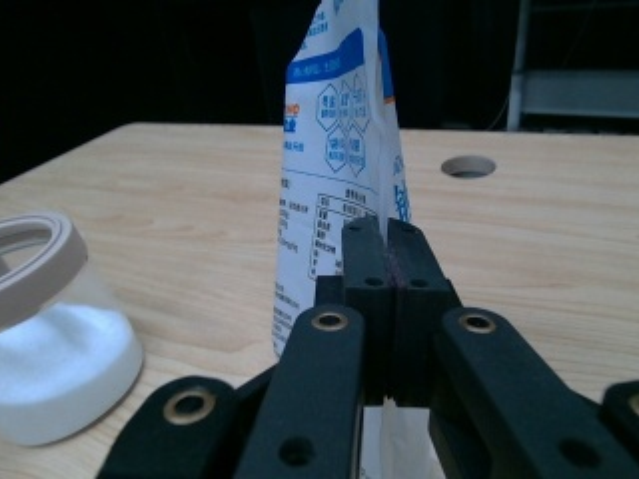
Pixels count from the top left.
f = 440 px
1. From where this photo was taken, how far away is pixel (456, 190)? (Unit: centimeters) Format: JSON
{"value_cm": 36.2}
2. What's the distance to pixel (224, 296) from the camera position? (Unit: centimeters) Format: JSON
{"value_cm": 30.0}
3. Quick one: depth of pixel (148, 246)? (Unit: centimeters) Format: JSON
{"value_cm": 37.4}
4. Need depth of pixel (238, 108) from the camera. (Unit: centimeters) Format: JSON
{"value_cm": 157.9}
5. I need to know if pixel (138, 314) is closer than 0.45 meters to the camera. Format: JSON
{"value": true}
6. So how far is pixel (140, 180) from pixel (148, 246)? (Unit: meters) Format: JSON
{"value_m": 0.154}
